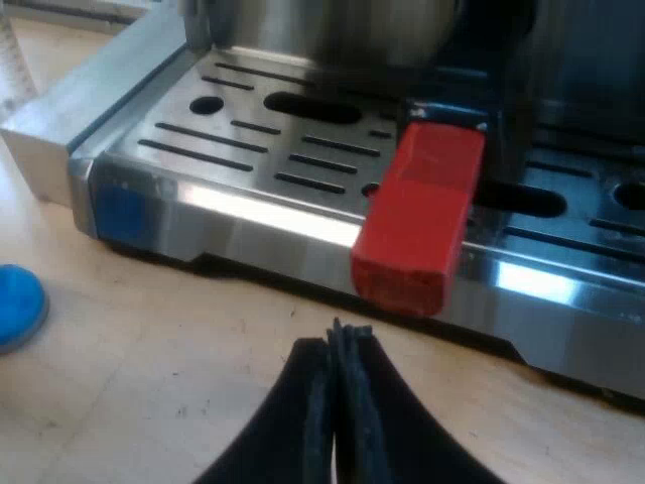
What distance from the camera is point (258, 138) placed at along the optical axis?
315 mm

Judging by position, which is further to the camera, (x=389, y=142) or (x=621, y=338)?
(x=389, y=142)

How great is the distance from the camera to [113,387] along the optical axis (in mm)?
284

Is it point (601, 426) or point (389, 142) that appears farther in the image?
point (389, 142)

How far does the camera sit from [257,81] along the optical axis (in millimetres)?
354

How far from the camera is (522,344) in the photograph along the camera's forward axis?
0.259 metres

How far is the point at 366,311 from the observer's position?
1.005 ft

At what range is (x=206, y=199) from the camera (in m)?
0.291

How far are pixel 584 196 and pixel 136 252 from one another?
232 mm

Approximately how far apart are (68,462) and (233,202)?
132 mm

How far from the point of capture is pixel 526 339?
0.256 metres

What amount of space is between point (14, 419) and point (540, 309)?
0.231m

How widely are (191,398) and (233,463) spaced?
8.44 inches

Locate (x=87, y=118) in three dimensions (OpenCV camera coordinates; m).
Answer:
(-0.137, -0.075, 0.348)

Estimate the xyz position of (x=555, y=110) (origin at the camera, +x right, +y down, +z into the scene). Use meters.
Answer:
(0.115, -0.073, 0.318)

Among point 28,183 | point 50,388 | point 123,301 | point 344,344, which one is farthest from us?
point 28,183

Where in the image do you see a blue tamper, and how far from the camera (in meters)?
[15, 303], 0.301 meters

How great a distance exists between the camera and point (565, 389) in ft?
0.889
